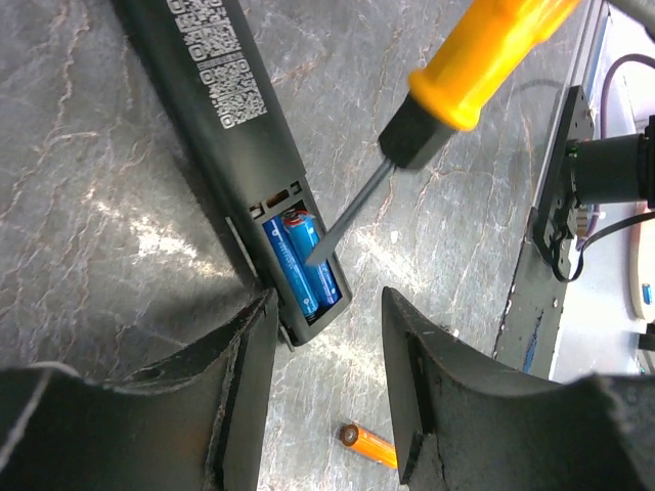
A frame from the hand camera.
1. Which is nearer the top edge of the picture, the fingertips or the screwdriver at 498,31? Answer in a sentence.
The screwdriver at 498,31 is closer to the top edge than the fingertips.
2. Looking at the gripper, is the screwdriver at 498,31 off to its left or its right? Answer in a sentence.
To grasp the screwdriver at 498,31, the jaws have to slide right.
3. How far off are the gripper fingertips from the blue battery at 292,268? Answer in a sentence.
The gap from the gripper tips to the blue battery at 292,268 is around 18mm.
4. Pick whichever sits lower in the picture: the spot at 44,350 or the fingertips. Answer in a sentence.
In the picture, the spot at 44,350 appears lower than the fingertips.
